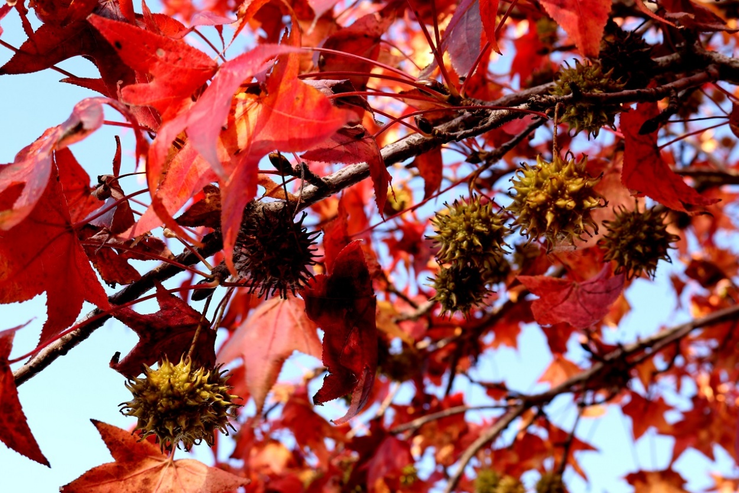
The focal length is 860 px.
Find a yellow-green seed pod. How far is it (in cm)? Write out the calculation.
Pixel: (181, 403)
Edge pixels: (122, 403), (237, 406)
Size in the image = sqrt((237 - 122)^2 + (406 - 403)^2) = 115 px
Actual size: about 3.4 cm
Depth = focal length * actual size / size in the image = 860 * 3.4 / 115 = 25.4 cm
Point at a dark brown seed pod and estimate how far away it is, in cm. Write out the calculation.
Pixel: (274, 251)
Edge pixels: (262, 209), (286, 297)
Size in the image = sqrt((286 - 262)^2 + (297 - 209)^2) = 91 px
Actual size: about 2.9 cm
Depth = focal length * actual size / size in the image = 860 * 2.9 / 91 = 27.4 cm
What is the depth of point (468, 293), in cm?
31.3
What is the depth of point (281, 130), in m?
0.231
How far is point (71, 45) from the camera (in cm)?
28.1
